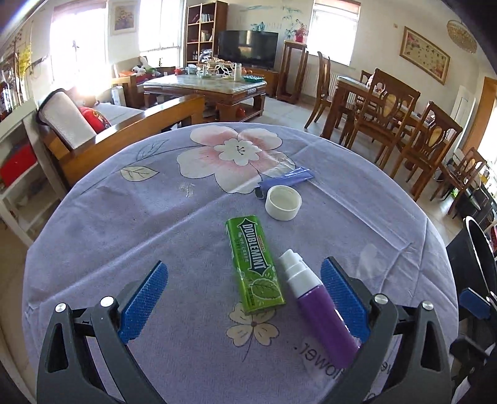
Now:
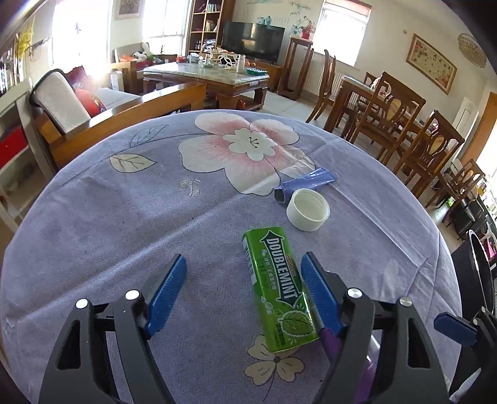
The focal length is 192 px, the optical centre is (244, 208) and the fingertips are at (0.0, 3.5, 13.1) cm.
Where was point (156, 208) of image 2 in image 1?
[160, 207]
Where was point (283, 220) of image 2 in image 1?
[262, 212]
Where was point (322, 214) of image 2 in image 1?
[295, 205]
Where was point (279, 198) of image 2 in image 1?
[258, 195]
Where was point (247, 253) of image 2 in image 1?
[228, 236]
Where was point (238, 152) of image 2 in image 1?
[226, 159]
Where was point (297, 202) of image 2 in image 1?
[272, 196]
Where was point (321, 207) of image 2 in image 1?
[294, 199]
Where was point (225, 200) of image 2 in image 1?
[215, 199]
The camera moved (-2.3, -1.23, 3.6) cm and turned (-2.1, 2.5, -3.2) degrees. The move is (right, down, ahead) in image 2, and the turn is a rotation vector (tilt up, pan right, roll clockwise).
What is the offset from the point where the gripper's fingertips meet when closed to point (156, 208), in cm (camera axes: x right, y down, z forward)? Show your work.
Same point in image 1: (160, 207)
Lens distortion: too large to triangulate
Depth ≈ 14.4 cm
Right of the camera ≈ -7.1 cm
Down from the camera ≈ 0.1 cm
From the fingertips = (right, down, depth) - fingertips = (-7.1, 0.1, 14.4) - (0.0, 3.5, 13.1) = (-7.1, -3.4, 1.3) cm
Between the fingers? no
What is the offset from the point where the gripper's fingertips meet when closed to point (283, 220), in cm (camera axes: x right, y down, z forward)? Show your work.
Same point in image 1: (262, 212)
Lens distortion: small
With the camera's turn undone = (262, 212) rotated by (2.1, -2.5, 3.2) degrees = (254, 206)
Parallax in x = 254 - 283 = -29 px
Pixels from centre = 254 - 244 = 10 px
Depth = (focal length · move right - pixels from centre · move ahead) / parallax = (192 · (-2.3) - 10 · 3.6) / (-29) = (-441.6 - 36) / (-29) = -477.6 / (-29) = 16.5 cm
Right of the camera = (x - centre x) · depth / focal length = (283 - 244) · 16.5 / 192 = 3.4 cm
Down from the camera = (y - centre y) · depth / focal length = (220 - 208) · 16.5 / 192 = 1.0 cm
From the fingertips = (right, down, depth) - fingertips = (3.4, 1.0, 16.5) - (0.0, 3.5, 13.1) = (3.4, -2.5, 3.4) cm
Between the fingers? no
